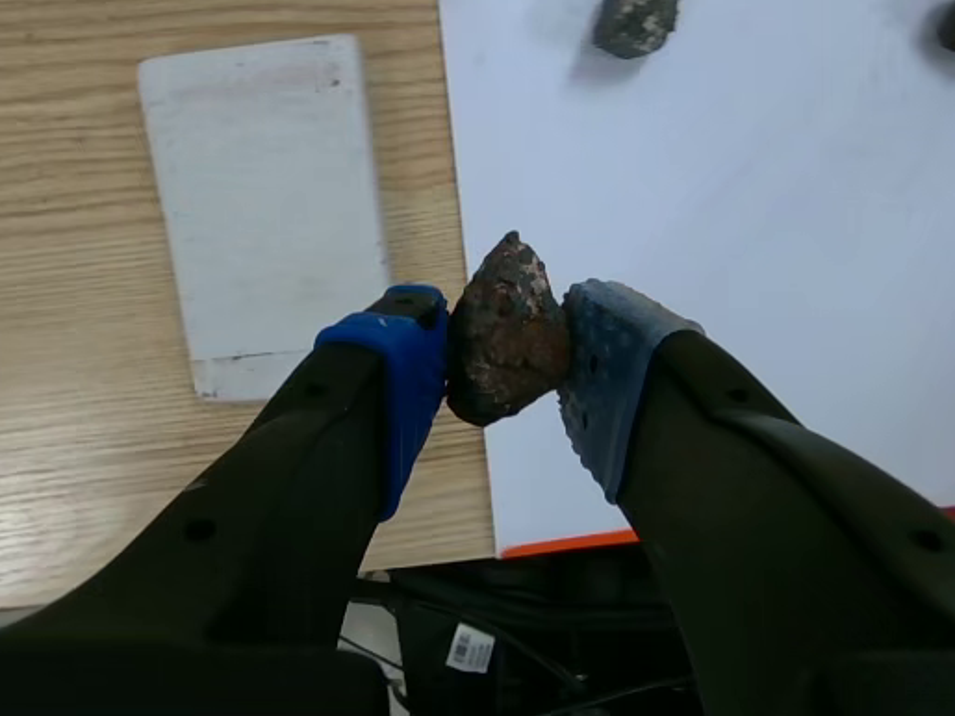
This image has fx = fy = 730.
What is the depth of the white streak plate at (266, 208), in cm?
20.2
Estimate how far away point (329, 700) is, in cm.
5.0
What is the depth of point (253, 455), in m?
0.09
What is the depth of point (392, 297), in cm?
12.8
